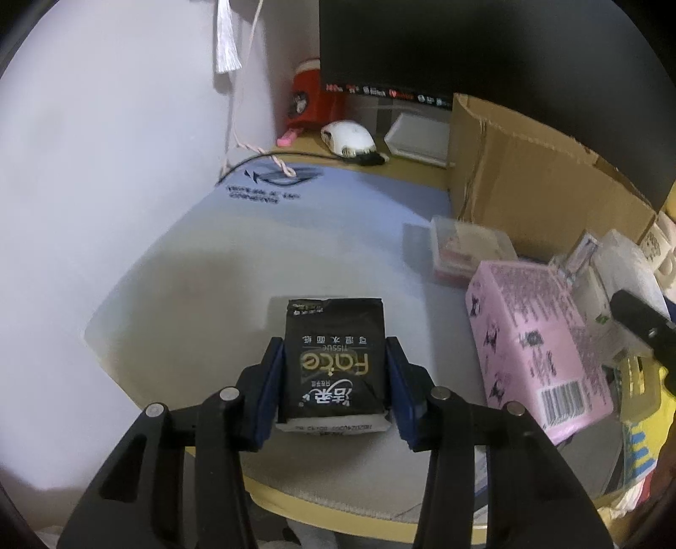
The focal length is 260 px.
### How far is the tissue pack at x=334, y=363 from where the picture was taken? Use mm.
105 mm

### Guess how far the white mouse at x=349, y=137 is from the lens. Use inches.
12.5 in

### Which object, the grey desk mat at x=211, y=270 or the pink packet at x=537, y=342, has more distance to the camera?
the grey desk mat

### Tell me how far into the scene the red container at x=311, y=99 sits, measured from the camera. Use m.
0.363 m

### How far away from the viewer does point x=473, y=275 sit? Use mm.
153 mm

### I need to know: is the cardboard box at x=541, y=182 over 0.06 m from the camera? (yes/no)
yes

